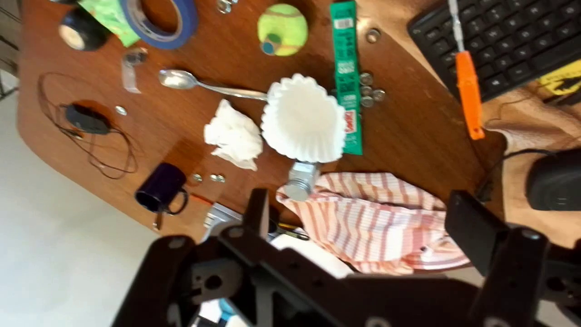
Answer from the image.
- Work out the camera-relative left/right, up/down and forward/back move that takes the white scalloped bowl at column 303, row 125 to the spot where the handle at column 469, row 87 is.
- right by 6.7 inches, up by 0.6 inches, back by 8.6 inches
- In this photo, which way must the keyboard at column 521, row 32 travel vertically to reach the handle: up or down?
- down
- Judging by depth from the camera, is the white scalloped bowl at column 303, row 125 closer or farther than the keyboard at column 521, row 32?
- farther
- Is the 2 inches finger gap wide enough to fit the white scalloped bowl at column 303, row 125?
- no
